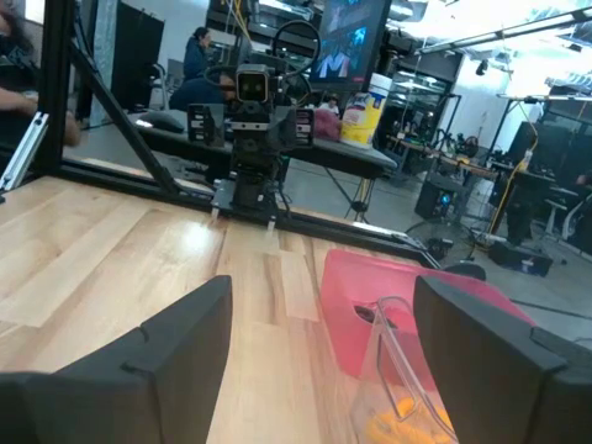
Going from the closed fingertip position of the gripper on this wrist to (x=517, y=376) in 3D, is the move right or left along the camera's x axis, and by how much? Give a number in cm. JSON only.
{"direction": "right", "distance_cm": 2.9}

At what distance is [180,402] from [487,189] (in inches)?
211.77

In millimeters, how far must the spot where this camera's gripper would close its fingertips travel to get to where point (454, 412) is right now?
41

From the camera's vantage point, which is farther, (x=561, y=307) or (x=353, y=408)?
(x=561, y=307)

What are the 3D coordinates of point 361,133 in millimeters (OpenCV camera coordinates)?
(191, -256, 1166)

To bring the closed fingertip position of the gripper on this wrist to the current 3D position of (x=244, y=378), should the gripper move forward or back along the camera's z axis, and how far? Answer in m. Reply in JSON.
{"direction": "forward", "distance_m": 0.246}

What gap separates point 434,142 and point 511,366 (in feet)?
18.548

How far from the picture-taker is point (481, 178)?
15.527ft

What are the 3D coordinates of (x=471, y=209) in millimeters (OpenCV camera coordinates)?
(2135, -157, 4876)

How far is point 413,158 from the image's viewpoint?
5.514 metres

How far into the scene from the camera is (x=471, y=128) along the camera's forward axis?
17.352 feet

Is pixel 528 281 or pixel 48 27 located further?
pixel 528 281

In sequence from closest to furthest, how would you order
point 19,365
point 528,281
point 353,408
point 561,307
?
point 19,365, point 353,408, point 561,307, point 528,281

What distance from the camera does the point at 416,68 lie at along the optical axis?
5355 millimetres

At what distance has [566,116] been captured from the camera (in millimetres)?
4924

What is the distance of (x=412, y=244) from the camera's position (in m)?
0.849

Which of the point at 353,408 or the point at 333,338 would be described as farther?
the point at 333,338

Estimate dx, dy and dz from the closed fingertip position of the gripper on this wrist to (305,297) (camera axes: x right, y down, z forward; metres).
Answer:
(0.004, 0.081, 0.419)

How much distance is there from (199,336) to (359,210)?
1.404 meters

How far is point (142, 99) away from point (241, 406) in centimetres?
553.2

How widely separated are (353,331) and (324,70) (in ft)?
3.528

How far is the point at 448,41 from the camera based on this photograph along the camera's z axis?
4975 millimetres

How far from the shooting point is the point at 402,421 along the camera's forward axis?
312 millimetres

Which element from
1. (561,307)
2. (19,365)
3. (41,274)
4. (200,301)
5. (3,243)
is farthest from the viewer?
(561,307)

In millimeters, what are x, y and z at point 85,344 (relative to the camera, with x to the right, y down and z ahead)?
(-182, 107, 340)

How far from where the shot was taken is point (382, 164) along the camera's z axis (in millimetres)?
1075

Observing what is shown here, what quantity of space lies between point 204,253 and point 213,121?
0.619 ft
